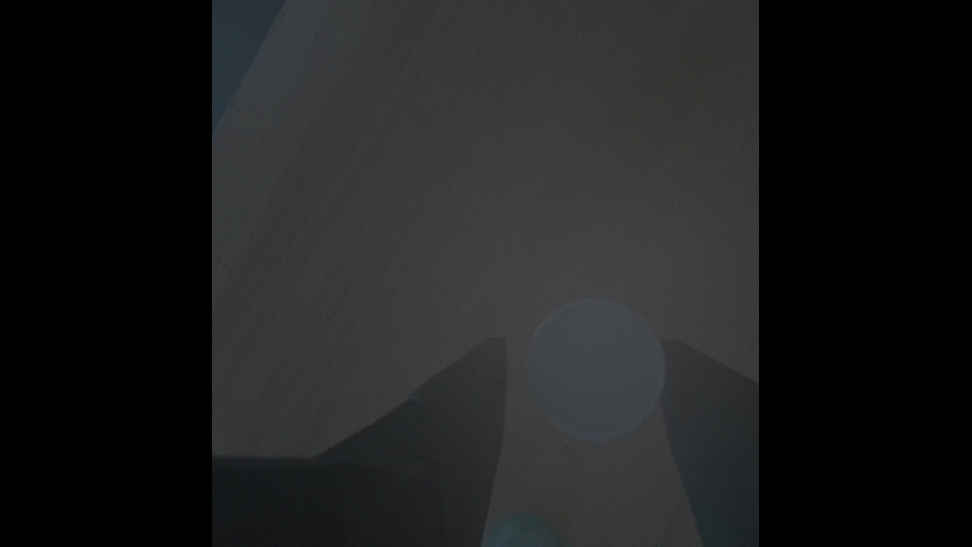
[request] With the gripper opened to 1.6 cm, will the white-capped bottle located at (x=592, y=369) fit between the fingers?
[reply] No.
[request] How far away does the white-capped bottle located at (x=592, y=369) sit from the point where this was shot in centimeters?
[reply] I'd estimate 9.2 cm.
